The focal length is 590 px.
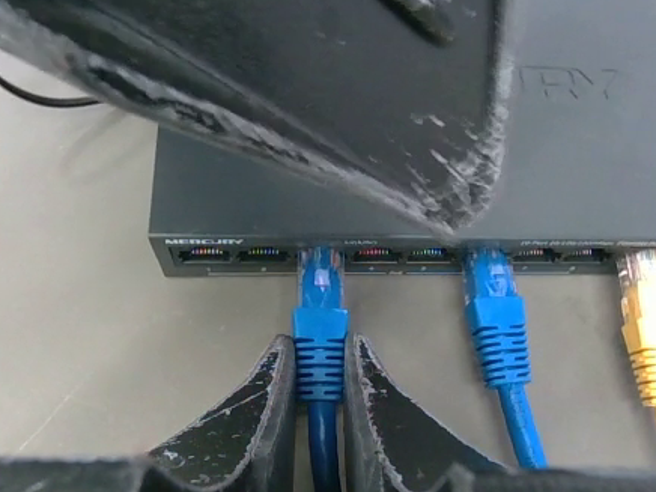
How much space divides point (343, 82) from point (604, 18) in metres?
0.146

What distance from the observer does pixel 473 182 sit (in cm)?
9.9

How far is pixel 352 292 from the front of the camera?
0.543ft

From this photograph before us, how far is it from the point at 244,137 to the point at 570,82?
13.7 centimetres

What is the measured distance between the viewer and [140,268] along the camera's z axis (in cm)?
16.3

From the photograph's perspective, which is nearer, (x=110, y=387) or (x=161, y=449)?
(x=161, y=449)

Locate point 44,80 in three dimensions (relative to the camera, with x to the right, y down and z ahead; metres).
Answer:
(-0.089, -0.052, 0.187)

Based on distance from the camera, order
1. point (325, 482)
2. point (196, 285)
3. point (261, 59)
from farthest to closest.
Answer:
point (196, 285) > point (325, 482) > point (261, 59)

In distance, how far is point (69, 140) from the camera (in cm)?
17.8

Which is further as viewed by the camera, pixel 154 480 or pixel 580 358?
pixel 580 358

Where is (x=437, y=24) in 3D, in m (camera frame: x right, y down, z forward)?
(0.014, -0.029, 0.078)

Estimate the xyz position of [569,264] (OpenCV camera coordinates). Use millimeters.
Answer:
(68, 5, 165)

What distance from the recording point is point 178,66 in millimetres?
62

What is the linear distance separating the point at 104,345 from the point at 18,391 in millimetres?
23

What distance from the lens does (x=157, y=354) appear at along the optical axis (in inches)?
6.04

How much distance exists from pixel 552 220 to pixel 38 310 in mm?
137

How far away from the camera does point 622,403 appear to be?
0.520 ft

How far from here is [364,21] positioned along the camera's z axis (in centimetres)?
7.2

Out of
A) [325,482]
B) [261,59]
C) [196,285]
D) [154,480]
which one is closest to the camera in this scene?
[154,480]

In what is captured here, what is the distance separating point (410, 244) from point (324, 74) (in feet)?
0.268

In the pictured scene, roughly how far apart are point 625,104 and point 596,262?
4.7cm

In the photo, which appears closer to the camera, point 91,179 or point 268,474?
point 268,474

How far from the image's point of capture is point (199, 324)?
15.8 cm
